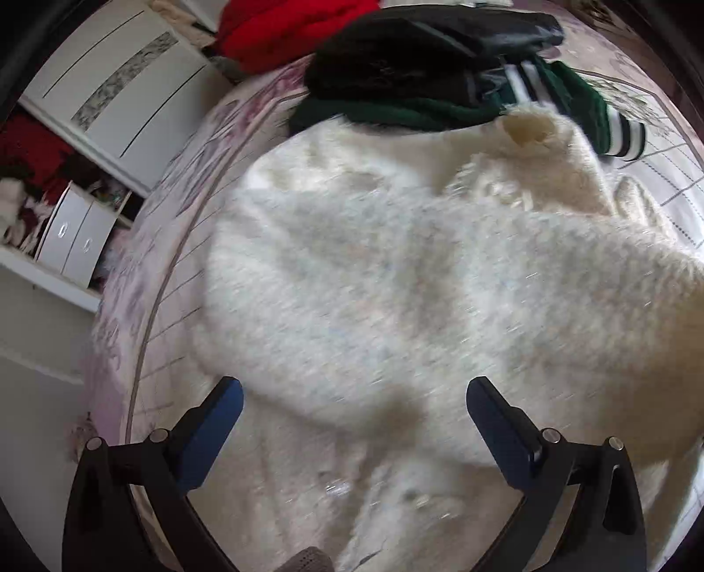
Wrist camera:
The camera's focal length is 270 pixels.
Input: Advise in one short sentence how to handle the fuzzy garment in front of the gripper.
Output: Grip a thick fold gently and lift slowly so the fuzzy fibres don't snag or stretch.
Input: Please estimate how far the spot at pixel 406,398 lies from the large cream fuzzy sweater at 396,281. Round it.
Output: 7 centimeters
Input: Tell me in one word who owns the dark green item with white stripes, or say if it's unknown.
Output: Unknown
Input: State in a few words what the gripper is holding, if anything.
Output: Nothing; its jaws are open.
